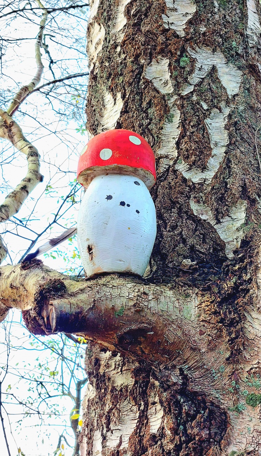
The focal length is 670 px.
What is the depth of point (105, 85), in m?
1.42
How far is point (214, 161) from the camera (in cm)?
127.2
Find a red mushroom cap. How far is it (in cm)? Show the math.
Location: (117, 156)
Edge pixels: (80, 158), (153, 156)
Apparent span = √((153 − 80)² + (158 − 156)²) = 73 px
Real span ≈ 13.0 cm
Distance from the camera = focal length × real span ÷ apparent span = 670 × 13.0 ÷ 73 = 119.3 cm
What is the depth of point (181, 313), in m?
1.07
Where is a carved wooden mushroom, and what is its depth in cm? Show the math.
Location: (116, 203)
Edge pixels: (115, 272), (118, 129)
Apparent span = √((118 − 115)² + (272 − 129)²) = 143 px
Real span ≈ 24.5 cm
Distance from the camera = focal length × real span ÷ apparent span = 670 × 24.5 ÷ 143 = 114.8 cm
